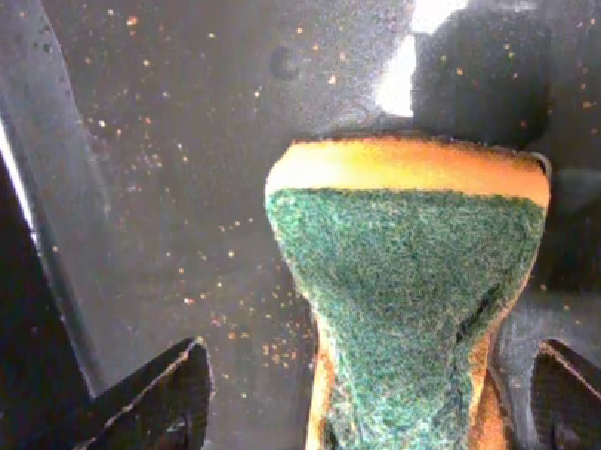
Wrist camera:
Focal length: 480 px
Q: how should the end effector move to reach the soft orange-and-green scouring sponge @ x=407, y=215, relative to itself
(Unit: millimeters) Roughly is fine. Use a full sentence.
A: To touch the soft orange-and-green scouring sponge @ x=407, y=215, the robot must shift its gripper 7 millimetres to the right, 29 millimetres up and 8 millimetres forward.
